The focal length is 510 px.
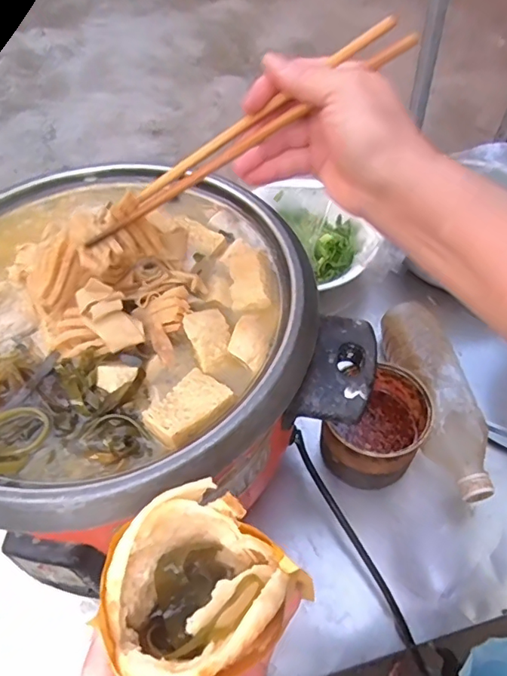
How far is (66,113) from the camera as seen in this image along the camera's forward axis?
2.321 metres

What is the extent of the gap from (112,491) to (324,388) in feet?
0.538

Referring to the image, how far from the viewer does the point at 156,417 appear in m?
0.327

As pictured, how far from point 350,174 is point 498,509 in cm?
40.6

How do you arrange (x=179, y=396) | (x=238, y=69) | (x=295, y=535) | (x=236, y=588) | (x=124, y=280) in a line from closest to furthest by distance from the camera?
1. (x=236, y=588)
2. (x=179, y=396)
3. (x=124, y=280)
4. (x=295, y=535)
5. (x=238, y=69)

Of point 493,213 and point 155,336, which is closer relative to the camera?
point 493,213

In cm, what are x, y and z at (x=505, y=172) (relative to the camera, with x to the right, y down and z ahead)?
(34.0, -22.3, 69.3)

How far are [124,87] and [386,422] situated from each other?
2.343 m

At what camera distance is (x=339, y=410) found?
1.231 ft

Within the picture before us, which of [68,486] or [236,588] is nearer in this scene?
[236,588]

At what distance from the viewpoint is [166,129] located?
213.9 centimetres

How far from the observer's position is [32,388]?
349 mm

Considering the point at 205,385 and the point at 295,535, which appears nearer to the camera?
the point at 205,385

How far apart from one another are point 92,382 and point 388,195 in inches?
8.66

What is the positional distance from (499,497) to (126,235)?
0.451 m

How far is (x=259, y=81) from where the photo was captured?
11.94 inches

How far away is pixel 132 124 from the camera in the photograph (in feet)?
6.925

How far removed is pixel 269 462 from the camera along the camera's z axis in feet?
1.839

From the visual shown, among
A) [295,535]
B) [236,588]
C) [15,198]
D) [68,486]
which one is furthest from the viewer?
[295,535]

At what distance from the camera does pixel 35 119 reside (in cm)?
230.3

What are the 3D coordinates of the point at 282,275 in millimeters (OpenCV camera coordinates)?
(22, -48, 390)

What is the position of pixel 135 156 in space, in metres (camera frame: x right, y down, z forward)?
(-0.498, -0.765, 2.166)

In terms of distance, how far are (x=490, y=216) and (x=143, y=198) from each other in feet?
0.698
